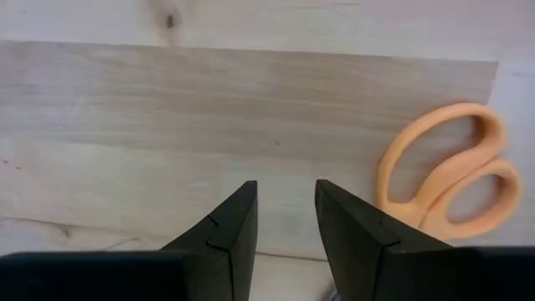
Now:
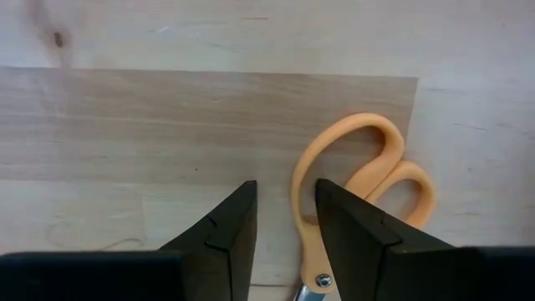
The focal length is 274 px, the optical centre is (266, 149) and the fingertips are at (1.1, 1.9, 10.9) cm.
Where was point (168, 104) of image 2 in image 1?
[258, 82]
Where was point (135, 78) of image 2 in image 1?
[232, 56]
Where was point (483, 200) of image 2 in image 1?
out of view
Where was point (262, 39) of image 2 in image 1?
[353, 23]
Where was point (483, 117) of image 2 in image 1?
out of view
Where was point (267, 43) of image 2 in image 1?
[358, 27]
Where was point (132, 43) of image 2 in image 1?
[233, 24]
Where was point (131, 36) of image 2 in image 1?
[233, 18]
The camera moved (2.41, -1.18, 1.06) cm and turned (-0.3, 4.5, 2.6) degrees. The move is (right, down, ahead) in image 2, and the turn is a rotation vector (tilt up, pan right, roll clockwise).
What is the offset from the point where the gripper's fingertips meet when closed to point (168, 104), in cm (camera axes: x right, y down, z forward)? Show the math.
Match in image 1: (258, 82)
Lens distortion: small
Corrected for the turn = (258, 82) rotated by (0.3, -4.5, -2.6) degrees = (233, 81)
Parallax in x = 233 − 168 = 65 px
Pixels from centre = 233 − 266 = -33 px
Depth = (focal length × move right − pixels from centre × move ahead) / parallax = (274 × 2.41 − (-33) × 1.06) / 65 = (660.34 − (-34.98)) / 65 = 695.32 / 65 = 10.7 cm
Right of the camera = (x − centre x) × depth / focal length = (168 − 266) × 10.7 / 274 = -3.8 cm
Down from the camera = (y − centre y) × depth / focal length = (104 − 149) × 10.7 / 274 = -1.8 cm
From the fingertips = (right, down, depth) − fingertips = (-3.8, -1.8, 10.7) − (1.1, 1.9, 10.9) = (-4.9, -3.7, -0.2) cm
Between the fingers? no
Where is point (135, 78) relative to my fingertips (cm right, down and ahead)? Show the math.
Match in image 1: (232, 56)
Lens distortion: small
Corrected for the turn = (232, 56) rotated by (0.3, -4.5, -2.6) degrees = (206, 55)
Parallax in x = 206 − 135 = 71 px
Pixels from centre = 206 − 266 = -60 px
Depth = (focal length × move right − pixels from centre × move ahead) / parallax = (274 × 2.41 − (-60) × 1.06) / 71 = (660.34 − (-63.6)) / 71 = 723.94 / 71 = 10.2 cm
Right of the camera = (x − centre x) × depth / focal length = (135 − 266) × 10.2 / 274 = -4.9 cm
Down from the camera = (y − centre y) × depth / focal length = (78 − 149) × 10.2 / 274 = -2.6 cm
From the fingertips = (right, down, depth) − fingertips = (-4.9, -2.6, 10.2) − (1.1, 1.9, 10.9) = (-6.0, -4.5, -0.7) cm
Between the fingers? no
